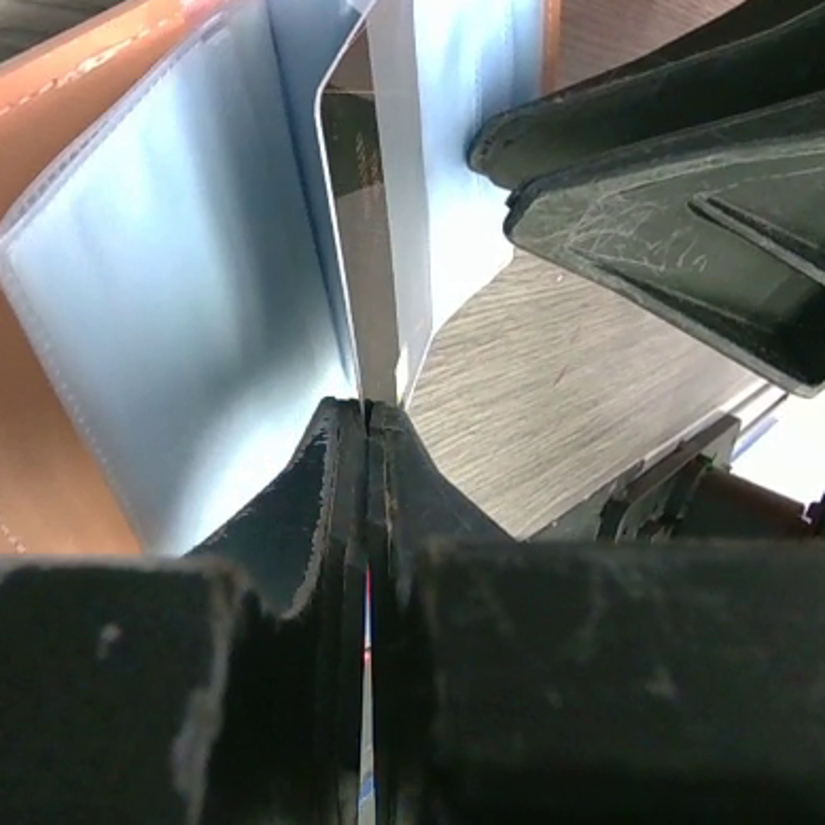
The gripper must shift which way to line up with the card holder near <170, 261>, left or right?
left
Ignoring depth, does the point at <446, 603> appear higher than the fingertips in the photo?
no
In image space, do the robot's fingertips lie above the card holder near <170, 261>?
no
